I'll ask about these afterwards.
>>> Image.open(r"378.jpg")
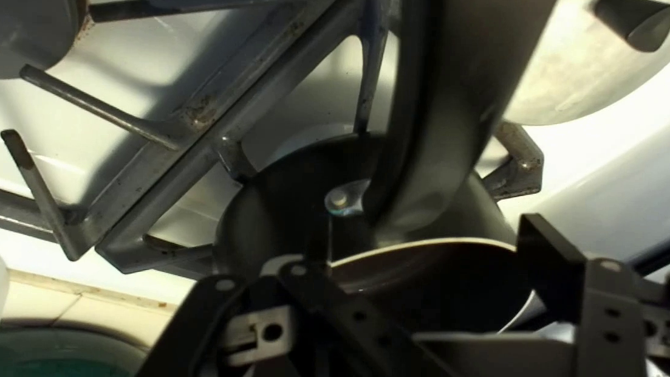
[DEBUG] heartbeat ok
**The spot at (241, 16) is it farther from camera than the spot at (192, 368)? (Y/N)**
Y

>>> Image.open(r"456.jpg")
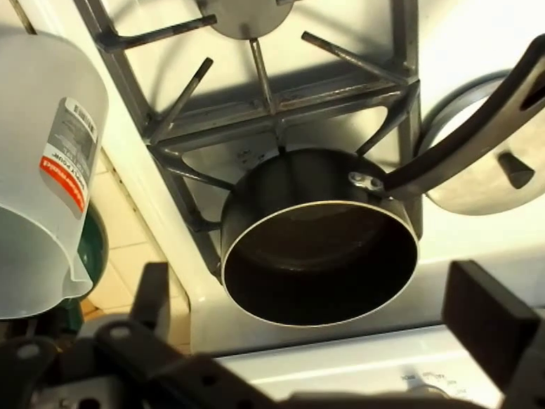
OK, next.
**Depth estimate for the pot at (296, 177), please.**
~46.2 centimeters

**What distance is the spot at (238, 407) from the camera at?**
~8.5 centimeters

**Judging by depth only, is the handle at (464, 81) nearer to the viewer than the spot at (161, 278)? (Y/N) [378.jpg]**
Y

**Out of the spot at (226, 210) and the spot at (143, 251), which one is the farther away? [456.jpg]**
the spot at (143, 251)

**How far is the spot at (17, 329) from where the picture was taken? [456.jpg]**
~53.0 centimeters

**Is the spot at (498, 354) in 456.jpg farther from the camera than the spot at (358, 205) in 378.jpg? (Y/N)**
N

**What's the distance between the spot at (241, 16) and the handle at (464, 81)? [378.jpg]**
~16.4 centimeters

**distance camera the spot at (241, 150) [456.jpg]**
~54.8 centimeters

